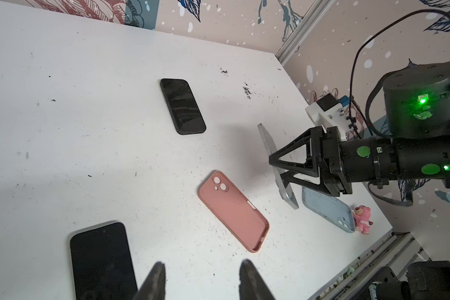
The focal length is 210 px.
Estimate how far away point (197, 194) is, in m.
0.401
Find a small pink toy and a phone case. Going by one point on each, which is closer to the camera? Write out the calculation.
Small pink toy: pixel (361, 212), depth ≈ 53.8 cm
Phone case: pixel (221, 196), depth ≈ 41.8 cm
Depths: 41.8 < 53.8
Closer to the camera: phone case
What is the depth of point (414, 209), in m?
0.612
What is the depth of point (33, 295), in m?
0.244
